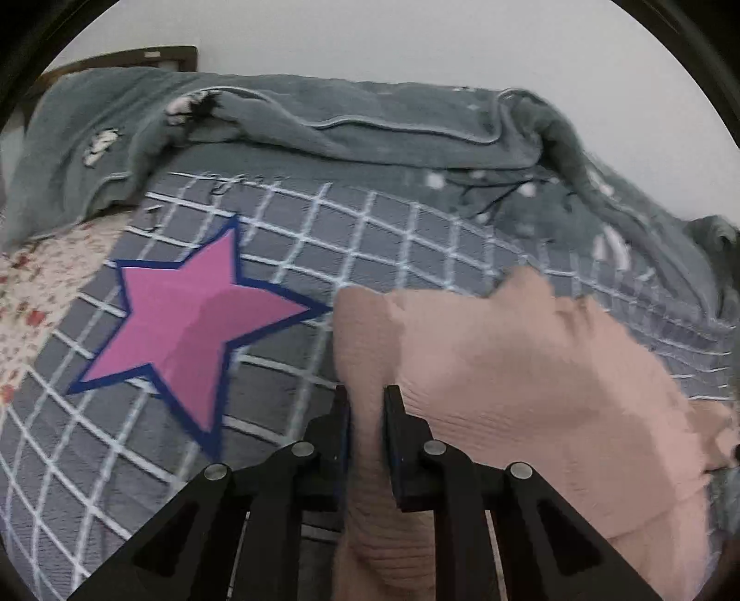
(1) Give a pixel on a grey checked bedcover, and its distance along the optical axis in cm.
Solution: (347, 241), 22.9 cm
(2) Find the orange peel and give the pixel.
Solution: I can't spot any orange peel.
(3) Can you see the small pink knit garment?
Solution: Yes
